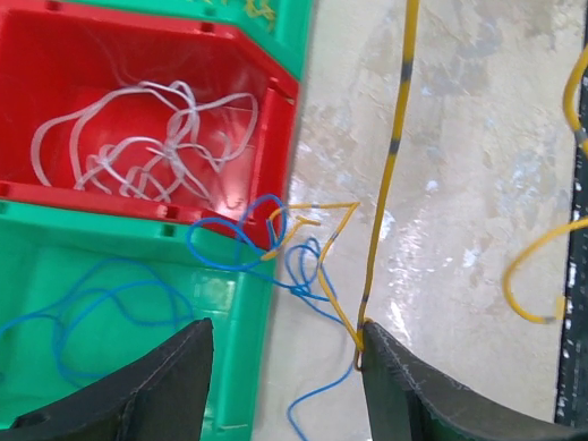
Does the red plastic bin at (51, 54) appear on the left or right relative to the tool tip?
a. right
b. left

b

The red plastic bin is how far from the camera?
a. 551 mm
b. 285 mm

b

